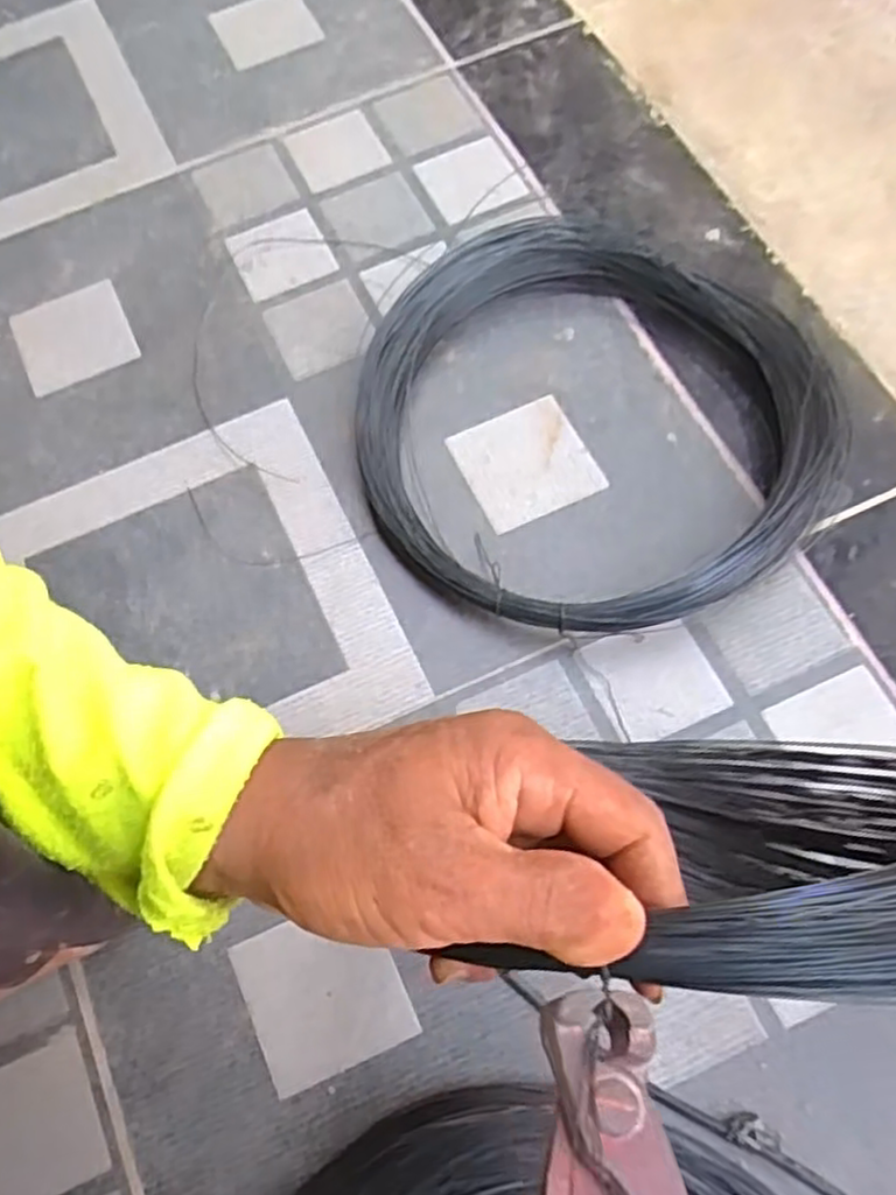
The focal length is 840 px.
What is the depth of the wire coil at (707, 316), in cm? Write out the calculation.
Opposite edges: (354, 427), (847, 427)
Real span: about 31.9 cm
Apparent span = 847 - 354 = 493 px
Distance from the camera = focal length * real span / apparent span = 840 * 31.9 / 493 = 54.4 cm
